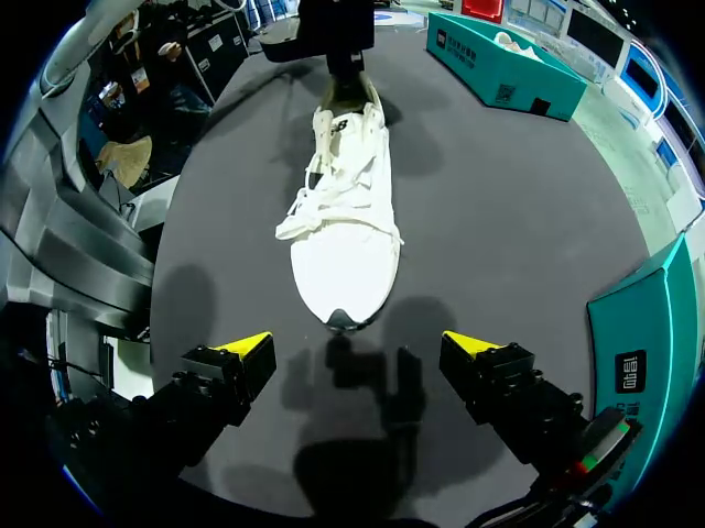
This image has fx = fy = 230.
**Question:** Looking at this photo, what's the depth of the surface at (260, 213)? [centimeters] Digits only.
**Answer:** 28.3

**Question:** So is the surface at (502, 295) further from the camera than 50 cm, would you say? True or false?
**Answer:** False.

**Question:** Tell me how far into the scene the surface at (382, 348) sits, measured from the camera. [centimeters] Digits only.
**Answer:** 21.1

